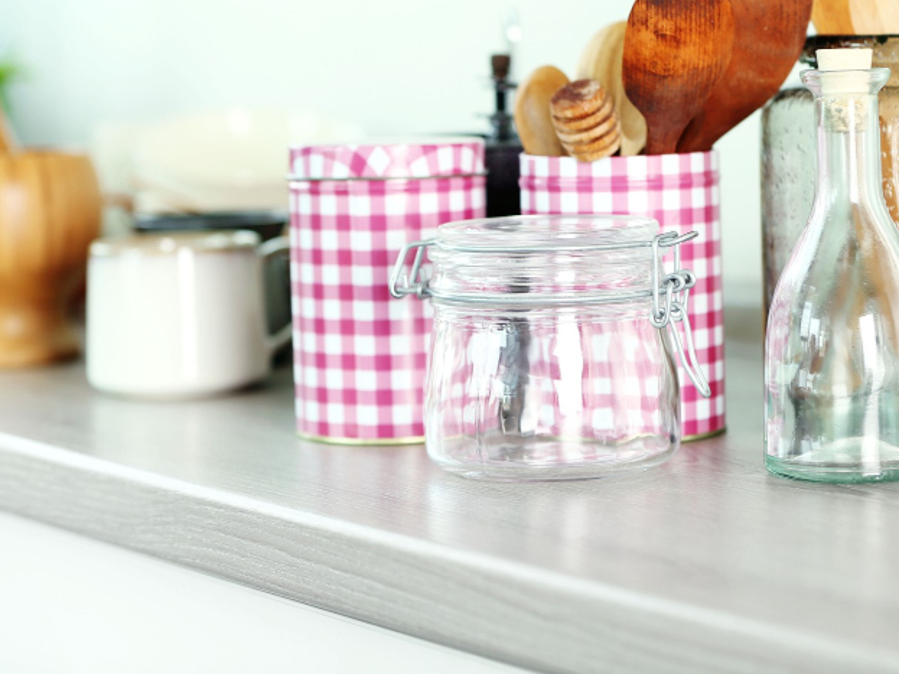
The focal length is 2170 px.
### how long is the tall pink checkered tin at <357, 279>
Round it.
Roughly 6 inches.

